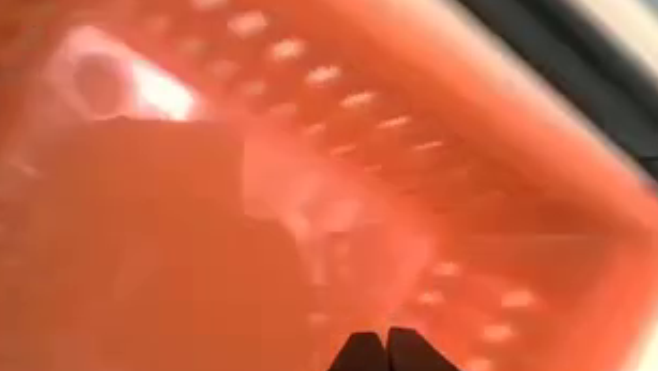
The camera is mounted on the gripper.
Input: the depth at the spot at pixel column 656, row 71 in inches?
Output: 8.5in
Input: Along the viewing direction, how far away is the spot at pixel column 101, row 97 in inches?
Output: 6.6in
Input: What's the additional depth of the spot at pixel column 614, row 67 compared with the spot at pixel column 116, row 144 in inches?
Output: 1.7in
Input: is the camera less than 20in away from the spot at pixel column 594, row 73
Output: yep
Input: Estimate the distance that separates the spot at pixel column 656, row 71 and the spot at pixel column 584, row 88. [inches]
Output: 1.0in
